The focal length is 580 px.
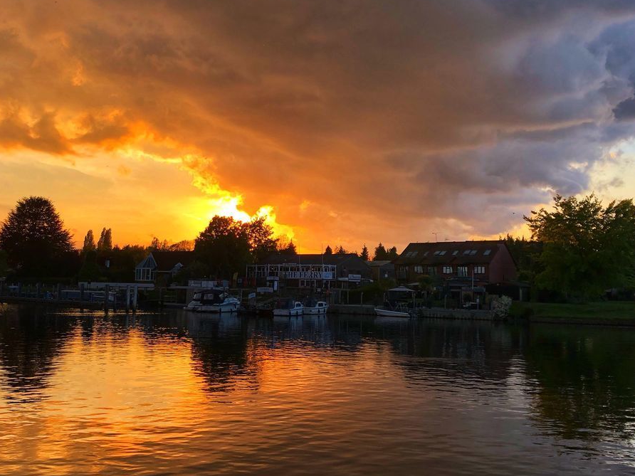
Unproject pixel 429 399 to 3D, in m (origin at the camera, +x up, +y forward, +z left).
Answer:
(-7.84, 28.03, -5.43)

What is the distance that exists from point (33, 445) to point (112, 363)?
1946 centimetres

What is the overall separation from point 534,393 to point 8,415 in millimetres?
24746

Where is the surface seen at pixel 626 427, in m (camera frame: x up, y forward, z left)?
(-7.63, 23.30, -12.39)

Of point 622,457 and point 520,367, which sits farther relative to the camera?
point 520,367

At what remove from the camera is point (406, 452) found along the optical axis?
18.8 m

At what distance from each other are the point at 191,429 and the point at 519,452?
1150 centimetres

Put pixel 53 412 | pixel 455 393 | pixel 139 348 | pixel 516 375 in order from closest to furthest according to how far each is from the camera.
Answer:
1. pixel 53 412
2. pixel 455 393
3. pixel 516 375
4. pixel 139 348

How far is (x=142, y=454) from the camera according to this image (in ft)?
59.1

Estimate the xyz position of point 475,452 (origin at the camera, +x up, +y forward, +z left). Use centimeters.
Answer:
(-708, 1910, -520)

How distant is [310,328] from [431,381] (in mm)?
41549

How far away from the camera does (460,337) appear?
63.6 m

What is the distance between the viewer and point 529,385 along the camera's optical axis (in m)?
33.2

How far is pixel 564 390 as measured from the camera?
3193 centimetres

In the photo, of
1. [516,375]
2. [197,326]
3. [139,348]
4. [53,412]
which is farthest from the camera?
[197,326]

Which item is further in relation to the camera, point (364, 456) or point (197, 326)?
point (197, 326)

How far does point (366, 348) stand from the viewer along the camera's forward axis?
5144 centimetres

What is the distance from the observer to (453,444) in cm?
1999

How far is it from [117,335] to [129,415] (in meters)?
36.6

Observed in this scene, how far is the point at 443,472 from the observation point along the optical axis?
16951mm

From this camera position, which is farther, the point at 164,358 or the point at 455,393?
the point at 164,358

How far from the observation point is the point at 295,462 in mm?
17602

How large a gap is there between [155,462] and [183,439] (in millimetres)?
2645
